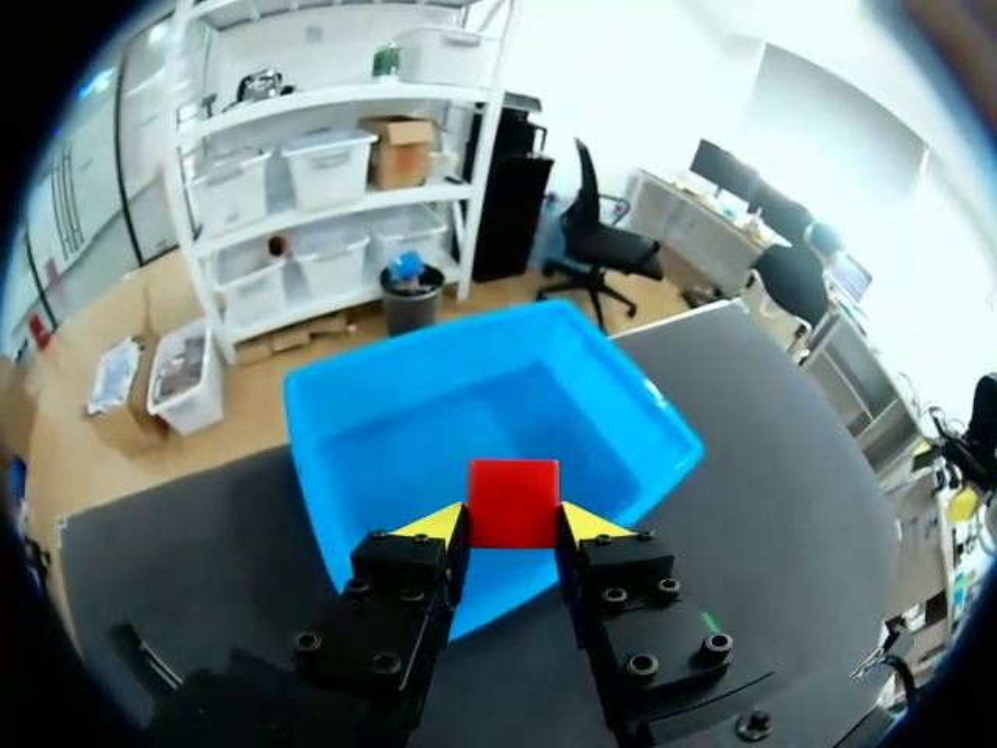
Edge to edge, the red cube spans 1.3 in.
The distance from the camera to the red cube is 4.3 in.
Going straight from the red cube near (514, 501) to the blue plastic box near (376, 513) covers 5.2 in.
